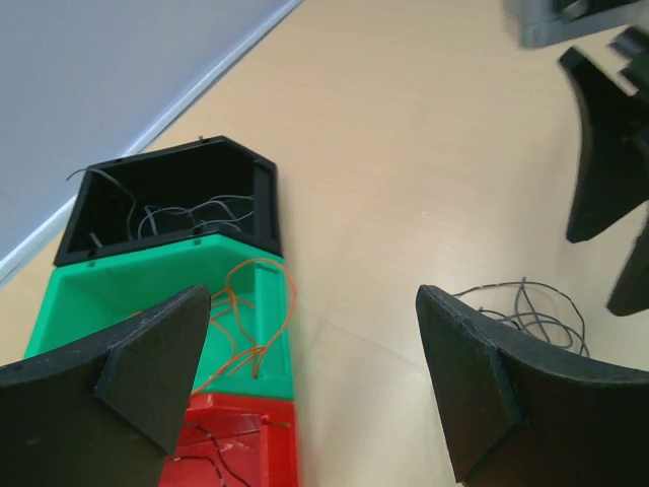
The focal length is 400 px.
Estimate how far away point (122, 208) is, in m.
0.399
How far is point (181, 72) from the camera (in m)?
0.564
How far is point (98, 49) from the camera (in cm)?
45.9
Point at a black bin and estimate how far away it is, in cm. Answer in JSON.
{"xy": [206, 187], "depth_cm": 40.8}
